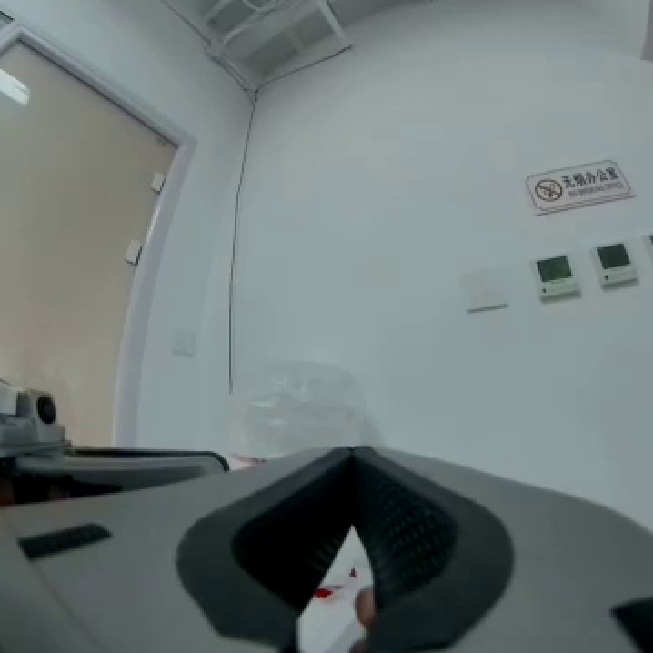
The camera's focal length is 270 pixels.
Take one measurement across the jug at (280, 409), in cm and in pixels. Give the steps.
Actual size: about 22.6 cm
Endpoints: (232, 416), (361, 398)
Apparent size = sqrt((361 - 232)^2 + (416 - 398)^2) = 130 px
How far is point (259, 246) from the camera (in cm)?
96.3
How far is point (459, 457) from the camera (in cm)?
49.5
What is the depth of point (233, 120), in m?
1.324
